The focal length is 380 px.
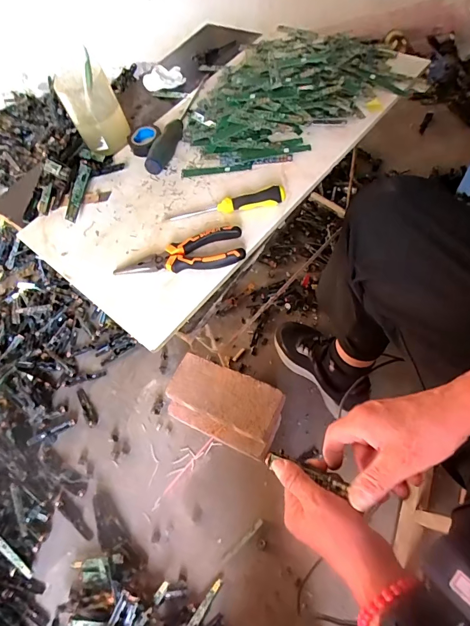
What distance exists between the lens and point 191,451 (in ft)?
2.555

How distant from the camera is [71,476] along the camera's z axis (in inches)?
30.58

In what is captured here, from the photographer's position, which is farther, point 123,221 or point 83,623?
point 83,623

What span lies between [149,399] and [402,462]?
62.7 cm

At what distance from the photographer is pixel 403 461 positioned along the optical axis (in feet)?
1.020

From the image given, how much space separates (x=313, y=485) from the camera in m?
0.349

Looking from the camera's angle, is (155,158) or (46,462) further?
(46,462)

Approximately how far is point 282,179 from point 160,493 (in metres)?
0.624

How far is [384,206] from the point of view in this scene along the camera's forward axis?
41.4 cm

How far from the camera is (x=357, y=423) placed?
1.122ft

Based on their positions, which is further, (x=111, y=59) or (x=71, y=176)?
(x=111, y=59)

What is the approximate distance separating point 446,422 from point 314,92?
455 millimetres

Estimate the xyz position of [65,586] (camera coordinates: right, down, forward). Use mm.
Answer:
(-310, 501, 693)

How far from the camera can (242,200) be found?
18.70 inches

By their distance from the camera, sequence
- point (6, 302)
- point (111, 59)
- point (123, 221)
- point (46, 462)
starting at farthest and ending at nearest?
1. point (111, 59)
2. point (6, 302)
3. point (46, 462)
4. point (123, 221)

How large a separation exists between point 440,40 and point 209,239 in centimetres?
105.9

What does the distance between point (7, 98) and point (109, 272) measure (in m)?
1.216

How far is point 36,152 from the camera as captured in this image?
1.220 metres

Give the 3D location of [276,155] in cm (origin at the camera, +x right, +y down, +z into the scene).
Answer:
(5.6, -21.5, 51.5)

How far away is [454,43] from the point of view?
963 millimetres

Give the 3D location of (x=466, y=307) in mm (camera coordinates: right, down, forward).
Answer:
(224, -5, 366)

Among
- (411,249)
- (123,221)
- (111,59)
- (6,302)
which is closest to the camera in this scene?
(411,249)

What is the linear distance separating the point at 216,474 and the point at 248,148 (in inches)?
23.46
